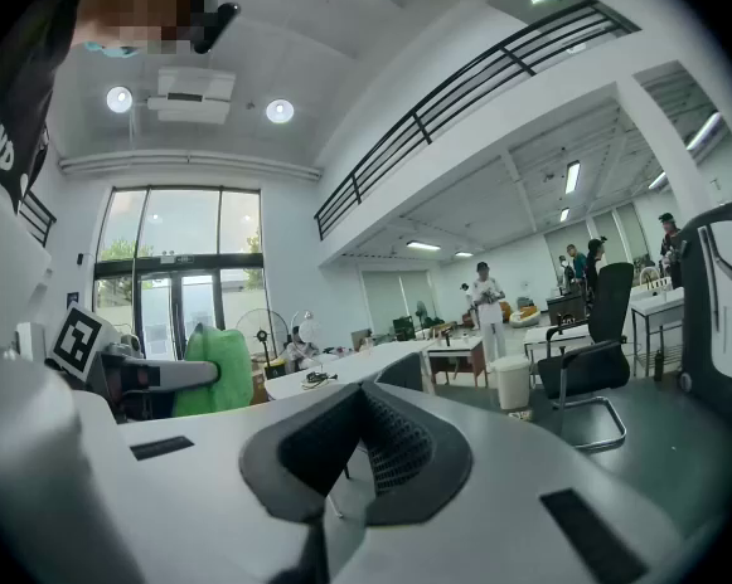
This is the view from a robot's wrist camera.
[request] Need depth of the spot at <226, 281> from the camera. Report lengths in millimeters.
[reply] About 3353 mm.
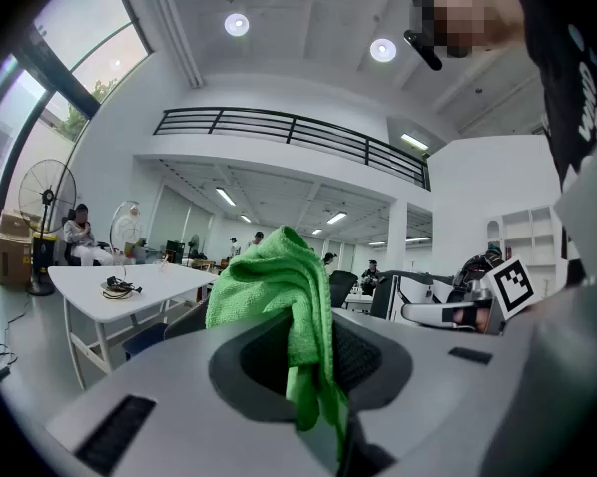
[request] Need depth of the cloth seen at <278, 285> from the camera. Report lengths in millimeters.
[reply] About 106 mm.
